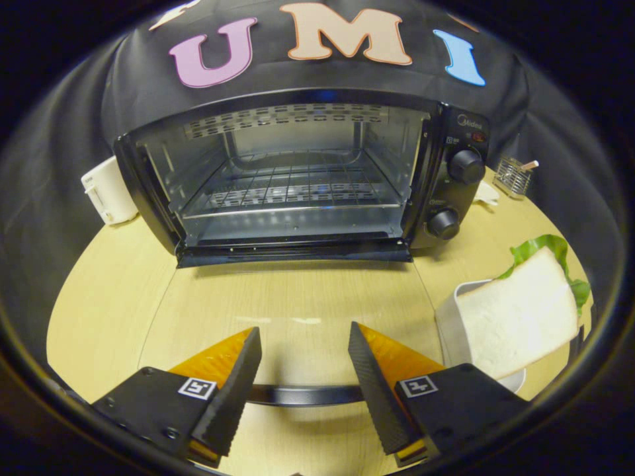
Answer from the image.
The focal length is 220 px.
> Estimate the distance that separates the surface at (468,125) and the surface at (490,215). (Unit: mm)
distance from the surface at (468,125) to the surface at (490,215) is roughly 285 mm
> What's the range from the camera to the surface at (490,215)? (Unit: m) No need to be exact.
Along the camera's viewing axis, the surface at (490,215) is 0.31 m out.
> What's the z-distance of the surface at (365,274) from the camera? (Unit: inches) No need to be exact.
From the viewpoint of this photo, the surface at (365,274) is 9 in away.
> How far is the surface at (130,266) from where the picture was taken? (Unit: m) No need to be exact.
From where the picture was taken, the surface at (130,266) is about 0.24 m away.
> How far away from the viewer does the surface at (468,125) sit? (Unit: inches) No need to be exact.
The surface at (468,125) sits 5 in from the camera.
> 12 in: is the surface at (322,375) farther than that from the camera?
no
